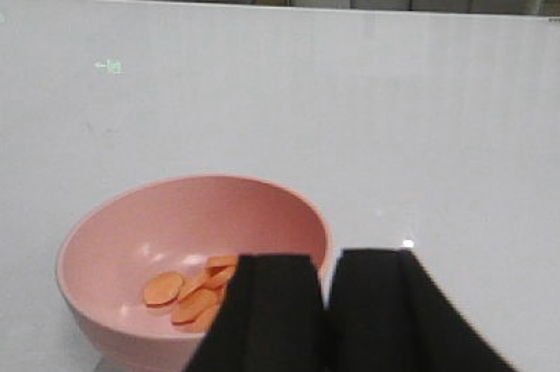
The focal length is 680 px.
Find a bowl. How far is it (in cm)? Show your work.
Position in the image: (167, 224)
Edges: (83, 331), (283, 187)
Span in the image = sqrt((283 - 83)**2 + (331 - 187)**2) = 246 px
True span ~ 13.1 cm
Depth = focal length * true span / span in the image = 680 * 13.1 / 246 = 36.2 cm
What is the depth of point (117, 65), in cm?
71.3
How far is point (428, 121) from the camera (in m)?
0.593
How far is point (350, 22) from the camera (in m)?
0.840
